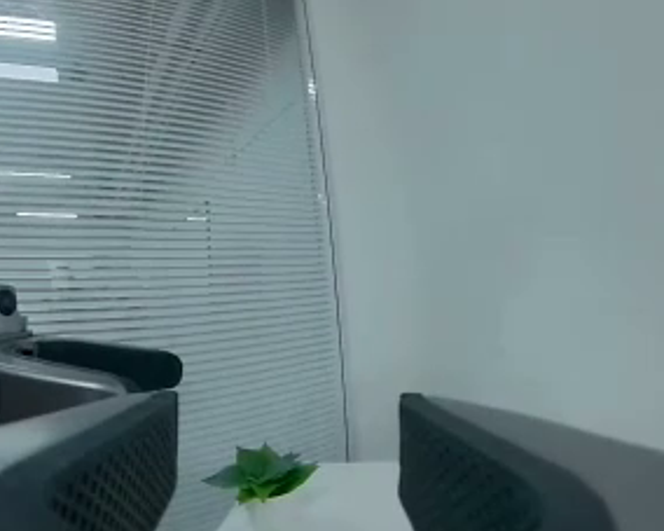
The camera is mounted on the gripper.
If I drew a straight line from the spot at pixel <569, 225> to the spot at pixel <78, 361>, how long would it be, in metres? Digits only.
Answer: 0.97
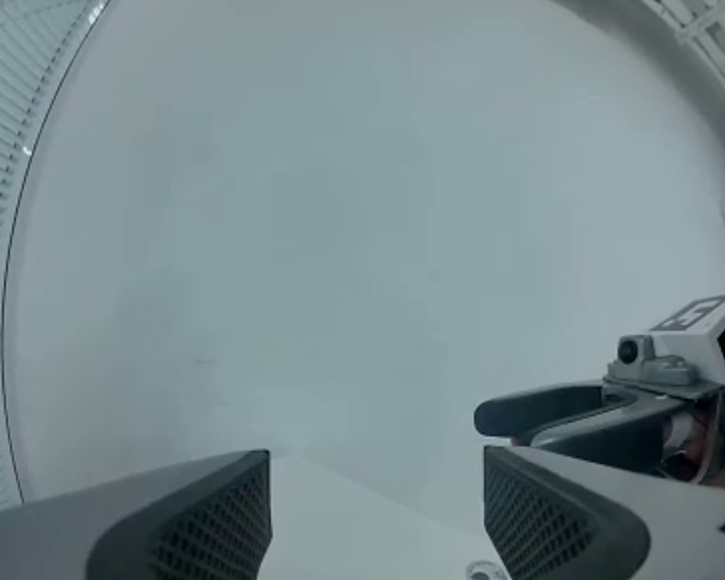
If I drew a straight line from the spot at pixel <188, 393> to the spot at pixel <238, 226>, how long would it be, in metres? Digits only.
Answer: 0.44
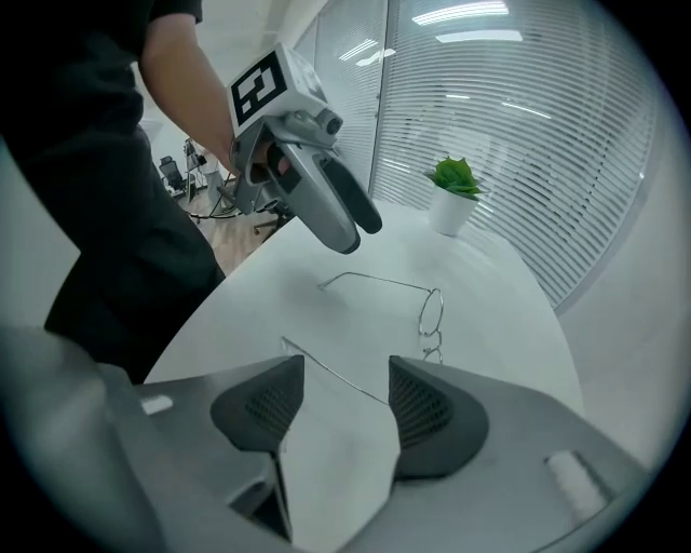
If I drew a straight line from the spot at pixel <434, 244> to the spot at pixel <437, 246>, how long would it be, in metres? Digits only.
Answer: 0.01
